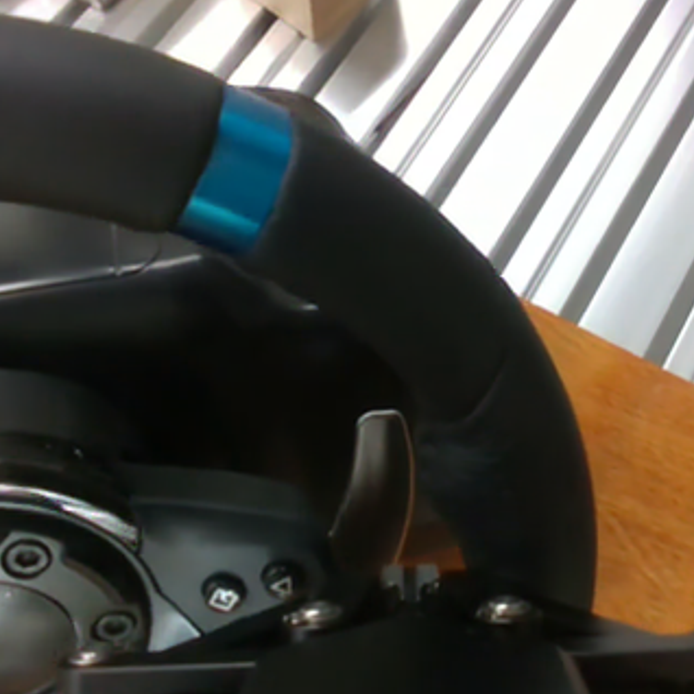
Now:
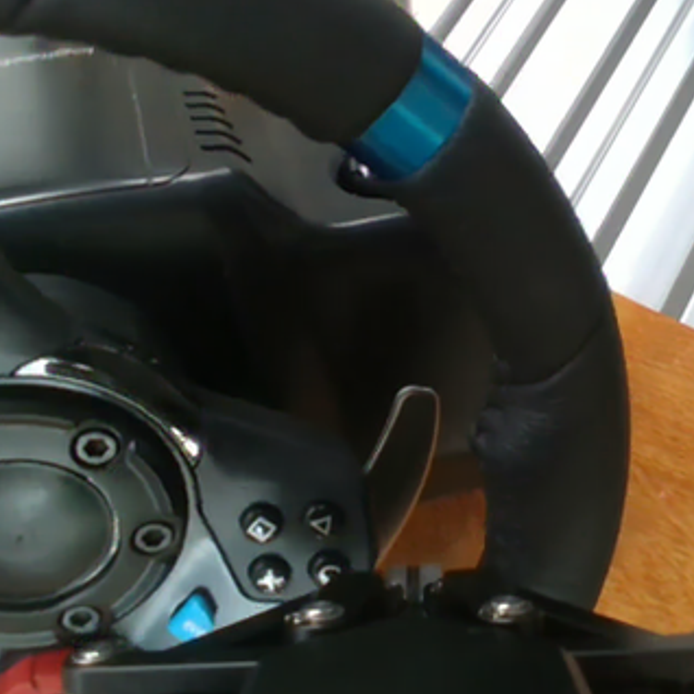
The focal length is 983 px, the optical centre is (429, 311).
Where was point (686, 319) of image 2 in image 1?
[668, 367]
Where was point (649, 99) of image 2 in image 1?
[640, 132]
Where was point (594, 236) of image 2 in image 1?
[579, 277]
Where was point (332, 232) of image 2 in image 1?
[306, 313]
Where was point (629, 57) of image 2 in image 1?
[621, 87]
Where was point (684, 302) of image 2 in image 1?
[666, 348]
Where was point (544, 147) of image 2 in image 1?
[532, 181]
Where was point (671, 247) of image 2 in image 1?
[656, 289]
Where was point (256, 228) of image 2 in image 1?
[225, 312]
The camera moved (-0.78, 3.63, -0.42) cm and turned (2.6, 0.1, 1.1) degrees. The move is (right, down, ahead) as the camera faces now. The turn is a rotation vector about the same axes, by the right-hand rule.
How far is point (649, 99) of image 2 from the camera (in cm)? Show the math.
Match in image 1: (640, 132)
Lens distortion: small
Without the rotation = (640, 132) rotated by (-2.6, -0.1, -1.1) degrees = (634, 174)
Shift in y = 174 - 99 = 75 px
Pixels from centre = 174 - 311 = -137 px
Depth = (focal length × move down - pixels from centre × move ahead) / shift = (983 × 3.63 - (-137) × (-0.42)) / 75 = (3568.29 - 57.54) / 75 = 3510.75 / 75 = 46.8 cm
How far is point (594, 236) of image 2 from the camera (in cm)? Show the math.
Match in image 1: (579, 277)
Lens distortion: small
Without the rotation = (579, 277) rotated by (-2.6, -0.1, -1.1) degrees = (577, 319)
Shift in y = 319 - 236 = 83 px
Pixels from centre = 319 - 311 = 8 px
Depth = (focal length × move down - pixels from centre × move ahead) / shift = (983 × 3.63 - 8 × (-0.42)) / 83 = (3568.29 - (-3.36)) / 83 = 3571.65 / 83 = 43.0 cm
